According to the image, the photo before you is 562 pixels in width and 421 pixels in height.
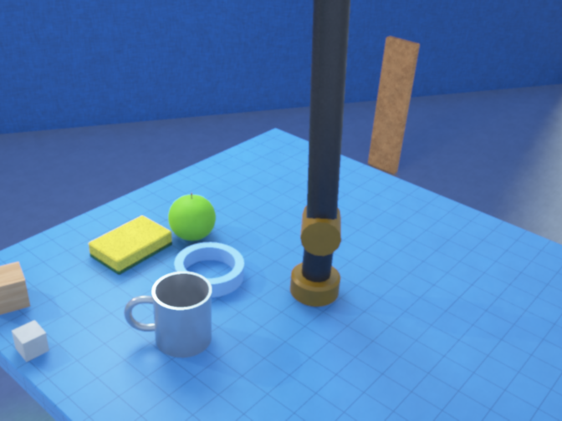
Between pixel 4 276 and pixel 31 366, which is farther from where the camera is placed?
pixel 4 276

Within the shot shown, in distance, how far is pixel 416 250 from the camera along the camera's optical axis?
1.03m

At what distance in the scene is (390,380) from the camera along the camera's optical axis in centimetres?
78.7

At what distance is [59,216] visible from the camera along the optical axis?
271.7 cm

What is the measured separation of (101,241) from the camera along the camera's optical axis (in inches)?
37.47

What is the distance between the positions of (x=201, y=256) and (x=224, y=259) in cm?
3.6

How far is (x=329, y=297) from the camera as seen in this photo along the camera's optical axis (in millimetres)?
888

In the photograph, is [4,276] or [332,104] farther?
[4,276]

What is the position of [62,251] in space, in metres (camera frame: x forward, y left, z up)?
(0.970, 0.336, -0.062)

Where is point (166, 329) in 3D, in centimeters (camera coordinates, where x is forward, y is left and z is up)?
(77.7, 14.1, -14.6)

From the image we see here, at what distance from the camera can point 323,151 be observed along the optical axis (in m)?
0.78

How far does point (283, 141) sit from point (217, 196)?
0.871 feet

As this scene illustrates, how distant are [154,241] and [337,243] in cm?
29.3

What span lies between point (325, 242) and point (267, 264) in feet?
0.53

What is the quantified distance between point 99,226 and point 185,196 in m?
0.16

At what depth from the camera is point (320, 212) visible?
2.709ft

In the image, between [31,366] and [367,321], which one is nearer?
[31,366]

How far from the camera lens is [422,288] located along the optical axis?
945mm

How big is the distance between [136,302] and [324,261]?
0.839 ft

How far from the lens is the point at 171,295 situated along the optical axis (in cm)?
82.6

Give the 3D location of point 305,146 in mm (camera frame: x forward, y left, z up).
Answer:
(1323, -51, 132)
